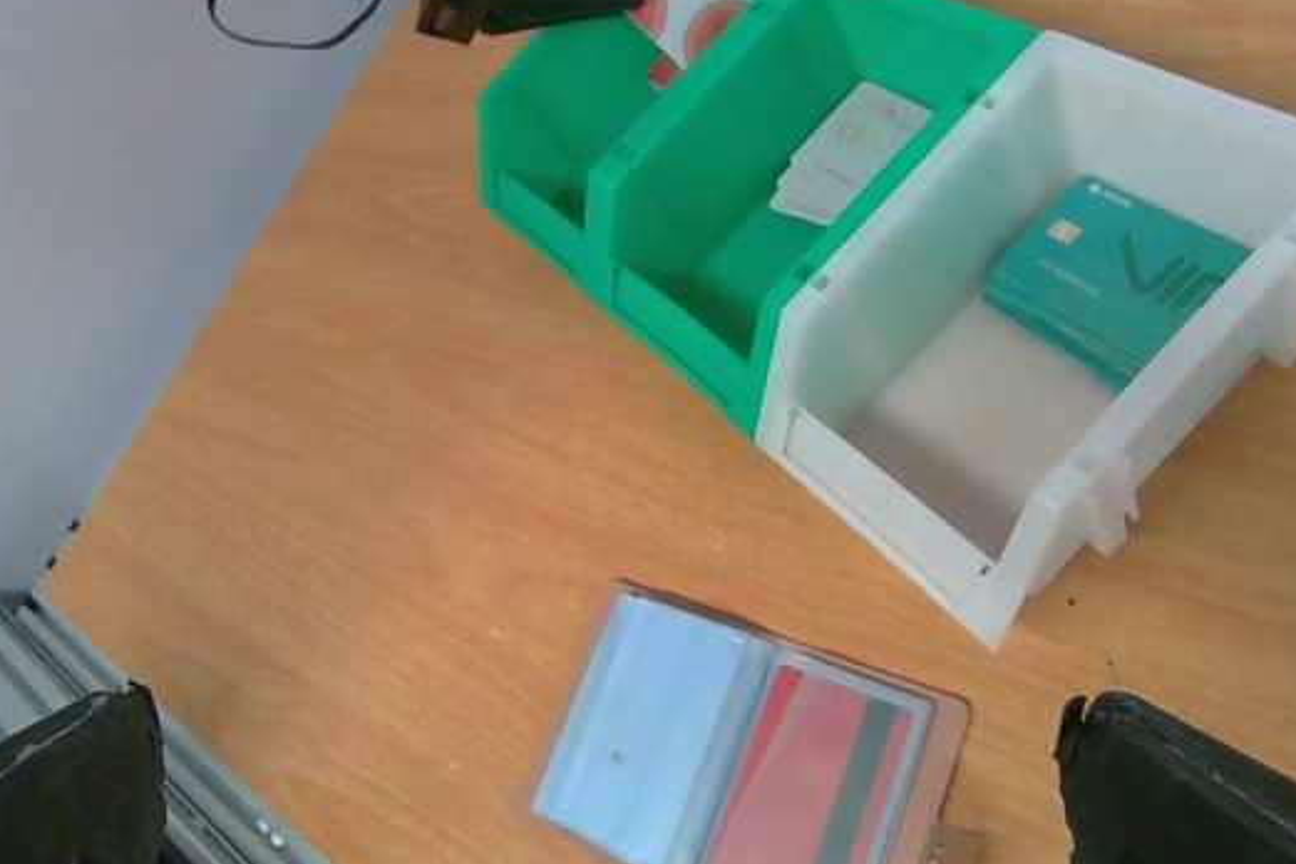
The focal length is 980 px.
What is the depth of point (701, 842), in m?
0.354
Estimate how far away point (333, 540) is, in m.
0.531
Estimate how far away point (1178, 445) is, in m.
0.339
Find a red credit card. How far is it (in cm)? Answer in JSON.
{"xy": [810, 815], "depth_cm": 34.0}
